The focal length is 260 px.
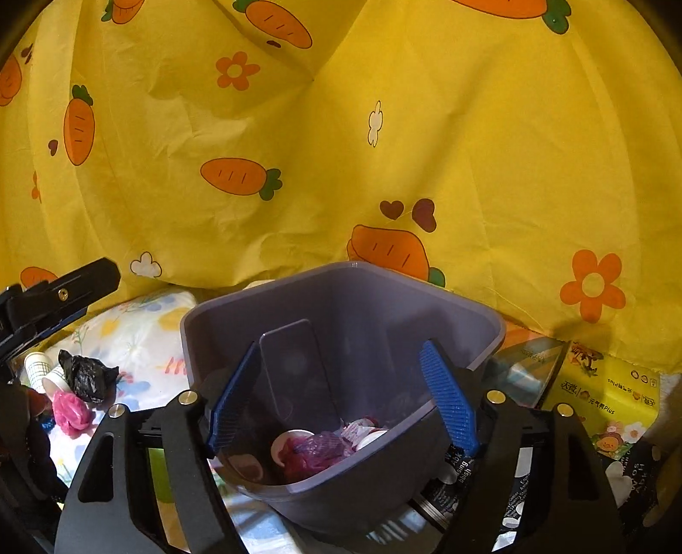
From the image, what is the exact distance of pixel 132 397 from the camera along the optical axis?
23.1 centimetres

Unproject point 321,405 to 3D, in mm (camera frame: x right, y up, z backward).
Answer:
(-28, -190, -359)

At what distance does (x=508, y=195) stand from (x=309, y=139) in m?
0.39

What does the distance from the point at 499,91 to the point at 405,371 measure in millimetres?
343

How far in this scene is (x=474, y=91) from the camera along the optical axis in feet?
0.69

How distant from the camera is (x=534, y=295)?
0.25m

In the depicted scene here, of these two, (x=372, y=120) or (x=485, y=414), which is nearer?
(x=485, y=414)

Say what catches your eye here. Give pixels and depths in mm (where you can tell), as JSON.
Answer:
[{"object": "crumpled pink bag", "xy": [311, 454]}, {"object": "yellow tissue pack", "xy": [607, 392]}, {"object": "yellow carrot-print cloth", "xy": [384, 148], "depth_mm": 336}, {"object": "black bag", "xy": [86, 377]}]

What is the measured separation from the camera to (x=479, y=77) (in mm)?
197

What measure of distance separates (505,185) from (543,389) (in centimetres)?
22.1

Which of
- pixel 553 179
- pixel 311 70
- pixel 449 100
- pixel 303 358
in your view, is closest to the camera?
pixel 553 179

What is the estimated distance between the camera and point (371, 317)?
0.34 metres

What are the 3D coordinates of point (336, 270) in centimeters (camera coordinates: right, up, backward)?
(-0.5, 0.9, -34.0)

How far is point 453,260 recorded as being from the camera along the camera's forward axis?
1.155ft

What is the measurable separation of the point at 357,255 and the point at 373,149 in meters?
0.19

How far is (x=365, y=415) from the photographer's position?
0.38 metres

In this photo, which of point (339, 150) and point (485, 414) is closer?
point (485, 414)

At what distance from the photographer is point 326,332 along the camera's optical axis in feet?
1.16
